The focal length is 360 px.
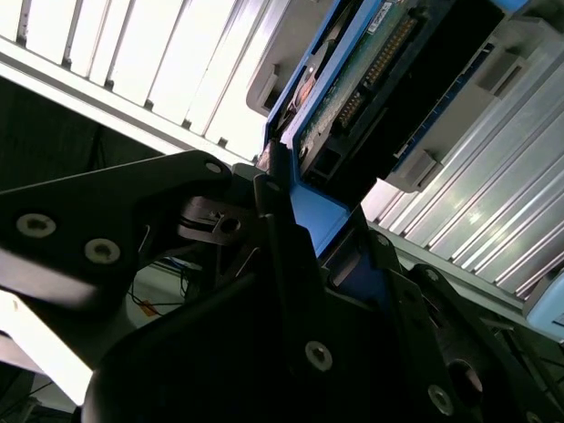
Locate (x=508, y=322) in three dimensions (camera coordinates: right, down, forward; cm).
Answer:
(95.3, 46.5, 150.6)

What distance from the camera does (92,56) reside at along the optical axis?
0.327m

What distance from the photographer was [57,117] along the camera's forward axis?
1158 mm

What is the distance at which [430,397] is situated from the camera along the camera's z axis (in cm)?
7.0

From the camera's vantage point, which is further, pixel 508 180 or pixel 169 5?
pixel 508 180

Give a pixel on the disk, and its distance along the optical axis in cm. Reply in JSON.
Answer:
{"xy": [378, 67], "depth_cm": 11.3}

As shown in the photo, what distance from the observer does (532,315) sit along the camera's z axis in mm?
455

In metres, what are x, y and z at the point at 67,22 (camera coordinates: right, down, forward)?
(-0.188, -0.166, 0.311)

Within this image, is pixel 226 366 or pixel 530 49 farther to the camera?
pixel 530 49

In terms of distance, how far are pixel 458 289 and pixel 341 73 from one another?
1.412 feet

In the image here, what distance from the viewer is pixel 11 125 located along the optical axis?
1.180 meters

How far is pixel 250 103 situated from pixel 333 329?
29.5 cm

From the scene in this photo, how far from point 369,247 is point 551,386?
77.28 inches

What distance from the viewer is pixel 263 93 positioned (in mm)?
320

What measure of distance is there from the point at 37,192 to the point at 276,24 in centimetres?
29.1

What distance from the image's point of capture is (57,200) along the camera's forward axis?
74 millimetres

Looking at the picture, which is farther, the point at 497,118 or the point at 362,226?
the point at 497,118

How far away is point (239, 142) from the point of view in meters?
0.372
